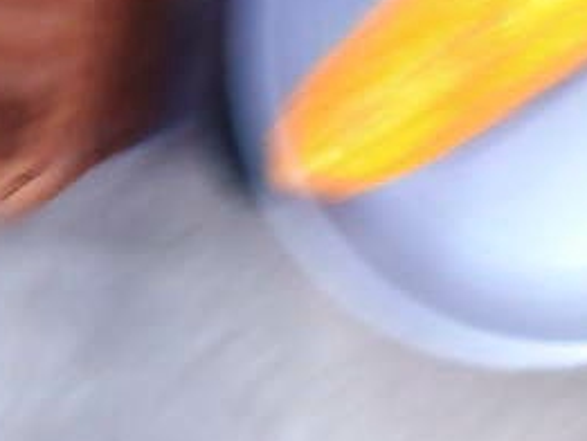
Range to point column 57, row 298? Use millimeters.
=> roughly 418mm
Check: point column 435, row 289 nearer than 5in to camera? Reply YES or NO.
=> NO
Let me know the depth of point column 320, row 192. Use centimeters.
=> roughly 32.2cm
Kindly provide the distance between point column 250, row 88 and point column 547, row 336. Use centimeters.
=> roughly 12.7cm
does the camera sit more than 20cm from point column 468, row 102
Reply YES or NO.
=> YES
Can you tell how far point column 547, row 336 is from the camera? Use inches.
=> roughly 10.6in
